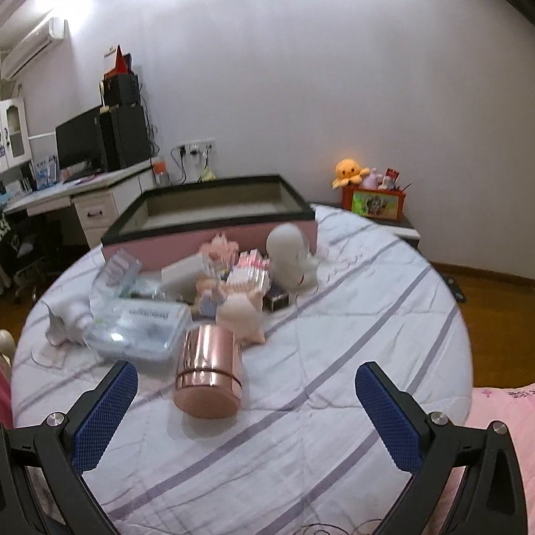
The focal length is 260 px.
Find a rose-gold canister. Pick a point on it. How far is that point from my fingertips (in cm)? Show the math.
Where the fingertips would meet: pixel (246, 362), depth ≈ 12.9 cm
Rose-gold canister: pixel (208, 390), depth ≈ 14.9 cm
Forward = object depth - fingertip depth = 14.9 - 12.9 = 2.0 cm
Right of the fingertips ≈ -2.3 cm
Down from the fingertips ≈ 2.4 cm
Straight-line distance = sqrt(forward^2 + right^2 + down^2) = sqrt(2.0^2 + (-2.3)^2 + 2.4^2) = 3.9 cm
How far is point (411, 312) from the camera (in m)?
0.226
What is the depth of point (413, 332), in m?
0.205
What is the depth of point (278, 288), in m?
0.262
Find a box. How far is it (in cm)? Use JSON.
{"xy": [382, 205], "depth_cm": 114.7}
